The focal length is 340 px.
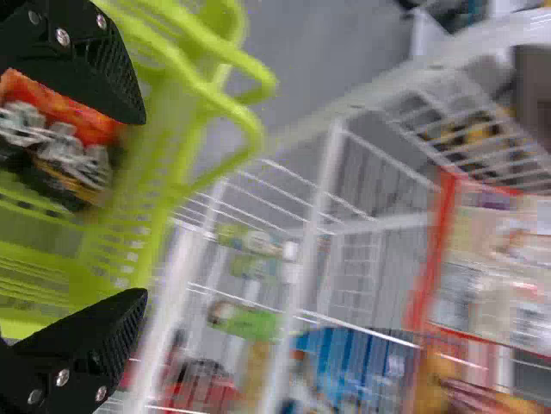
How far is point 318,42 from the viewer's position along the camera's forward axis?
1767 mm

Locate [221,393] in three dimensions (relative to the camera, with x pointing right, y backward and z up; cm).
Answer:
(-9.1, -53.3, -29.9)

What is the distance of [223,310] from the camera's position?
0.724m

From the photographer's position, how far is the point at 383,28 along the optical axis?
81.35 inches

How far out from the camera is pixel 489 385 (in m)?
0.293

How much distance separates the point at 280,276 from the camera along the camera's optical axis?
28.32 inches

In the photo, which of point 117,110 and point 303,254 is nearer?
point 117,110

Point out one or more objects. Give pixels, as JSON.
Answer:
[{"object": "basket", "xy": [129, 249]}]

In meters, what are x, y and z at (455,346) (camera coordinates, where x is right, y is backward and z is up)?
(0.165, -0.315, -0.133)

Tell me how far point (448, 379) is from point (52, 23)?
14.00 inches

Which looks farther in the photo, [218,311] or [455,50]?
[218,311]

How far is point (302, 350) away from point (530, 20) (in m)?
0.417

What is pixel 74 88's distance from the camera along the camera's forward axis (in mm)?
124

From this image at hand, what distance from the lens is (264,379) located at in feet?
1.503

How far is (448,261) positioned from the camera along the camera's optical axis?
0.326 m

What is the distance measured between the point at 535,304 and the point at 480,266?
0.163ft

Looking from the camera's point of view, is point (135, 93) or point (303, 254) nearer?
point (135, 93)

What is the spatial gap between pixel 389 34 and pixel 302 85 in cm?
83.9
